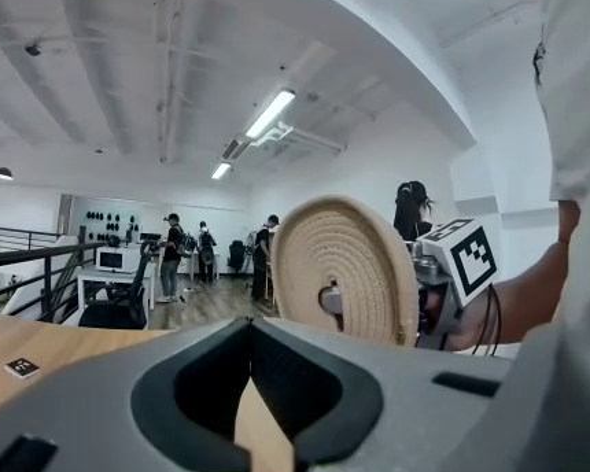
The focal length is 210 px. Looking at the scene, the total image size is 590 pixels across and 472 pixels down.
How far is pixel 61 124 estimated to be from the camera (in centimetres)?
233.4

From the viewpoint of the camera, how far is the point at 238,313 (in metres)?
3.160

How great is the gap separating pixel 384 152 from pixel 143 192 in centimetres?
567.7

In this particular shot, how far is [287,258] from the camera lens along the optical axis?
23.9 centimetres

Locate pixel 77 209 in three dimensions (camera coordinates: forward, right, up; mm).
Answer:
(3782, -6002, 641)

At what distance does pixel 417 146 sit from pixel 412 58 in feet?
5.618

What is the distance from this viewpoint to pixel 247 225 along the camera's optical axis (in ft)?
19.741

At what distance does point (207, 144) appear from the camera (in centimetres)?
416.3

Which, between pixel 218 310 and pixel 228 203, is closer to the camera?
pixel 218 310

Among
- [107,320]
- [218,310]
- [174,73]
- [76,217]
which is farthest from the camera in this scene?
[76,217]

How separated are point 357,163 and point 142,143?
499.1 centimetres

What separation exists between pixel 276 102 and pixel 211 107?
58.89 inches

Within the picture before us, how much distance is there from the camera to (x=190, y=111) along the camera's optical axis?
9.661 ft

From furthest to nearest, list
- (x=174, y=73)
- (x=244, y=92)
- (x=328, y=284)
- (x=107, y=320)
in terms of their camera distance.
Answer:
(x=244, y=92) > (x=174, y=73) > (x=107, y=320) > (x=328, y=284)

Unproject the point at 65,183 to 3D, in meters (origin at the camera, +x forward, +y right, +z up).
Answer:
(3.347, -6.133, 1.350)

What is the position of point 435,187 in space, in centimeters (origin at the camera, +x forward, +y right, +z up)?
(224.1, 163.9, 51.8)

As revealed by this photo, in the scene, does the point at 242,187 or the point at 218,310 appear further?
the point at 242,187

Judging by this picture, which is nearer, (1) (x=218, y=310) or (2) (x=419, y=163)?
(2) (x=419, y=163)

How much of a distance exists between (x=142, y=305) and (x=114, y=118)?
396.0cm

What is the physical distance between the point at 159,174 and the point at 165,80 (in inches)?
138.35

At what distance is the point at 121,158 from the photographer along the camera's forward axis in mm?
4167

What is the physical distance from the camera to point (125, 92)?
2.228 meters

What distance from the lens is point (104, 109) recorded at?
2307mm
